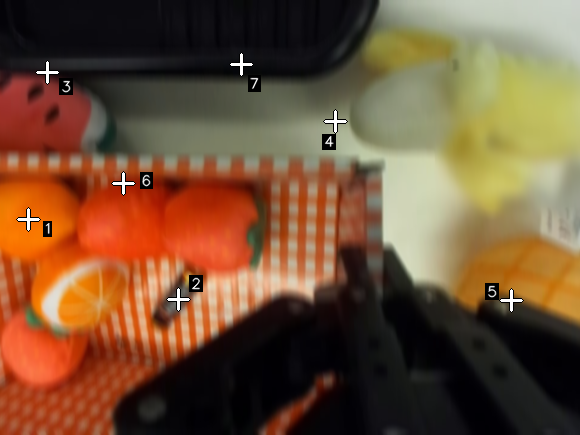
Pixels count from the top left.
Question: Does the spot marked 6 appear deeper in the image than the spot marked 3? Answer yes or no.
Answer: No

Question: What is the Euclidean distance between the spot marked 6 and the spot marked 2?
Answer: ~2.9 in

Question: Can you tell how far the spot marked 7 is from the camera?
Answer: ~9.6 in

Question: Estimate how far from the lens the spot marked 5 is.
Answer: ~4.8 in

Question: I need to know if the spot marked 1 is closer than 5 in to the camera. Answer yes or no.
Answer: No

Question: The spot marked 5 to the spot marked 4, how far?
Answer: ~6.8 in

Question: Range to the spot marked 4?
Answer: ~10.6 in

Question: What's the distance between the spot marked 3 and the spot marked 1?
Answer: ~3.7 in

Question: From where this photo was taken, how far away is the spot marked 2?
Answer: ~10.1 in

